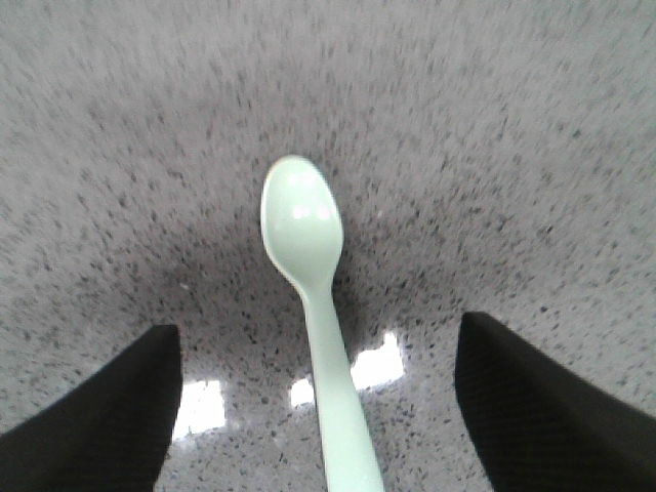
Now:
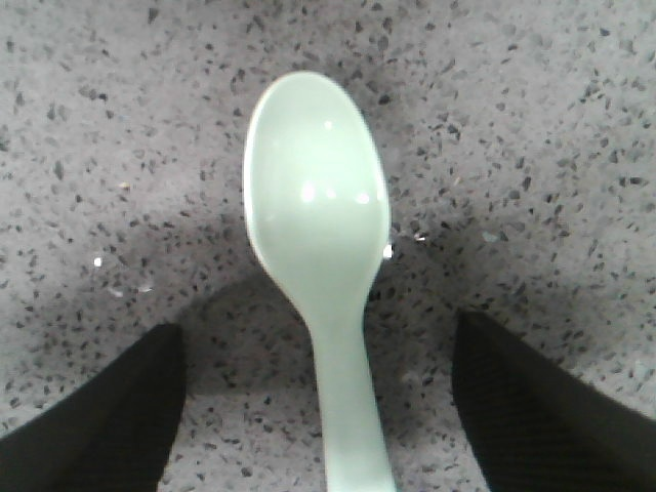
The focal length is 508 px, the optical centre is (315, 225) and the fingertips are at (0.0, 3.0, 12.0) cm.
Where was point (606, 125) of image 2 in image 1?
[455, 182]
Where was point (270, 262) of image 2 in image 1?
[275, 256]
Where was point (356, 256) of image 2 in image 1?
[326, 249]
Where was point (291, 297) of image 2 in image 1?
[288, 276]
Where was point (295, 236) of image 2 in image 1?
[290, 240]
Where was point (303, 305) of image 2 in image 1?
[296, 280]
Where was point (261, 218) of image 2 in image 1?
[271, 229]
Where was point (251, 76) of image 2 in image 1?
[262, 160]
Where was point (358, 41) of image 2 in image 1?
[319, 142]
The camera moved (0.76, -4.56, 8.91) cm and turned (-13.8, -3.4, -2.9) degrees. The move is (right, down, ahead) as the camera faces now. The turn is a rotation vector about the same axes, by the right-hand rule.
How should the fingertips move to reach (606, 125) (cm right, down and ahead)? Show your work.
Same point in image 1: (455, 182)
Lens distortion: small
Corrected for the turn = (455, 182) rotated by (13.8, 3.4, 2.9) degrees = (502, 60)
Parallax in x = 502 - 606 = -104 px
Pixels from centre = 502 - 315 = 187 px
Depth = (focal length × move right - pixels from centre × move ahead) / parallax = (508 × 0.76 - 187 × 8.91) / (-104) = (386.08 - 1666.17) / (-104) = -1280.09 / (-104) = 12.3 cm
Right of the camera = (x - centre x) × depth / focal length = (606 - 315) × 12.3 / 508 = 7.0 cm
Down from the camera = (y - centre y) × depth / focal length = (125 - 225) × 12.3 / 508 = -2.4 cm
From the fingertips = (right, down, depth) - fingertips = (7.0, -2.4, 12.3) - (0.0, 3.0, 12.0) = (7.0, -5.4, 0.3) cm
Would the fingertips close on that exact spot? no
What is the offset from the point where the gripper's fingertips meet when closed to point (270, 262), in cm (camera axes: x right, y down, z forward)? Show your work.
Same point in image 1: (275, 256)
Lens distortion: small
Corrected for the turn = (275, 256) rotated by (13.8, 3.4, 2.9) degrees = (307, 131)
Parallax in y = 131 - 262 = -131 px
Pixels from centre = 131 - 225 = -94 px
Depth = (focal length × move down - pixels from centre × move ahead) / parallax = (508 × (-4.56) - (-94) × 8.91) / (-131) = (-2316.48 - (-837.54)) / (-131) = -1478.94 / (-131) = 11.3 cm
Right of the camera = (x - centre x) × depth / focal length = (270 - 315) × 11.3 / 508 = -1.0 cm
Down from the camera = (y - centre y) × depth / focal length = (262 - 225) × 11.3 / 508 = 0.8 cm
From the fingertips = (right, down, depth) - fingertips = (-1.0, 0.8, 11.3) - (0.0, 3.0, 12.0) = (-1.0, -2.2, -0.7) cm
Would the fingertips close on that exact spot? no
